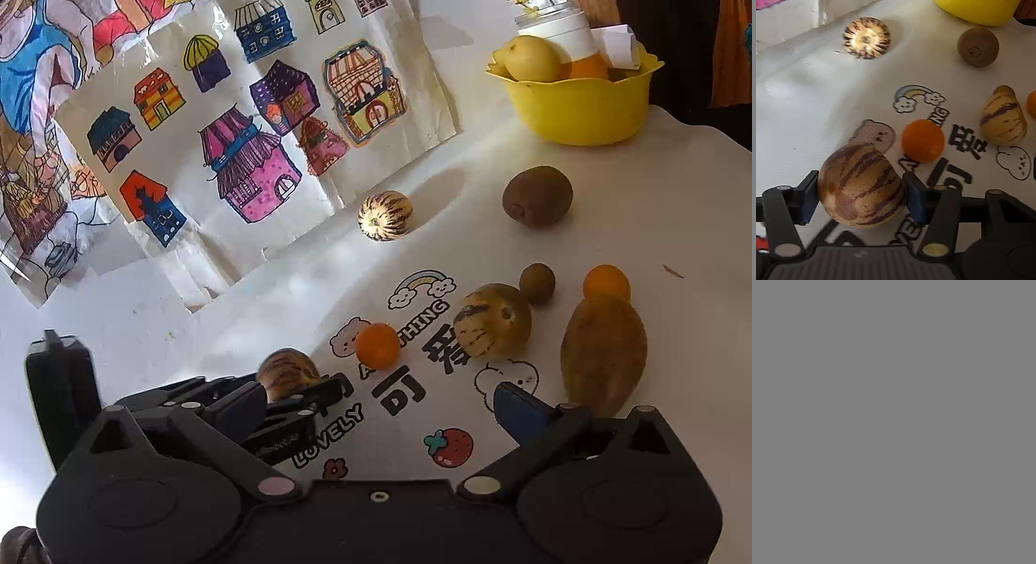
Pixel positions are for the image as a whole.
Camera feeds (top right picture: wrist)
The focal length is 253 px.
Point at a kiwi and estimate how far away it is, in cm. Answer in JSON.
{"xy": [977, 45], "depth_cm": 27.6}
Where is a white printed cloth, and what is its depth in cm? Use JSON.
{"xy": [777, 118], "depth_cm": 21.2}
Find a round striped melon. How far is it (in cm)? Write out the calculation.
Pixel: (866, 38)
Edges: (843, 38), (890, 38)
Span in the image = 890 - 843 = 47 px
Real span ≈ 5.1 cm
Distance = focal length × real span / span in the image = 253 × 5.1 / 47 = 27.5 cm
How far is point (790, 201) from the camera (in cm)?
10.3
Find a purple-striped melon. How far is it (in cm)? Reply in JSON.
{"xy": [862, 184], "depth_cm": 12.0}
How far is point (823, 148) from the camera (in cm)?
19.7
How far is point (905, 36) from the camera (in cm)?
33.7
